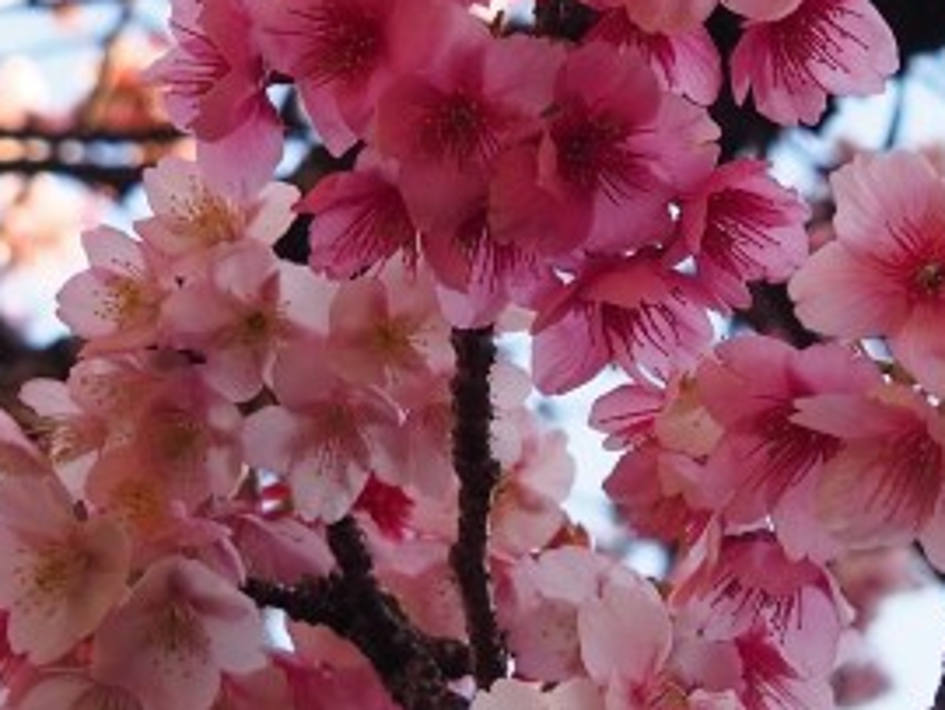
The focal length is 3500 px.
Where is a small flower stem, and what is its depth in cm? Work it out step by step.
Position in the image: (474, 494)
Edges: (470, 330), (484, 687)
Size in the image = sqrt((484 - 470)^2 + (687 - 330)^2) = 357 px
Physical size ≈ 4.9 cm
Distance = focal length * physical size / size in the image = 3500 * 4.9 / 357 = 48.0 cm
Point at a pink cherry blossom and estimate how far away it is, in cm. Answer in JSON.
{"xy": [929, 257], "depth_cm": 44.7}
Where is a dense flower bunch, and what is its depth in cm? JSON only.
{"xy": [628, 299], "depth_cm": 44.6}
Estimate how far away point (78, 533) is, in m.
0.478
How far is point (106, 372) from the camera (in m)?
0.483
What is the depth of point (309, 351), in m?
0.478
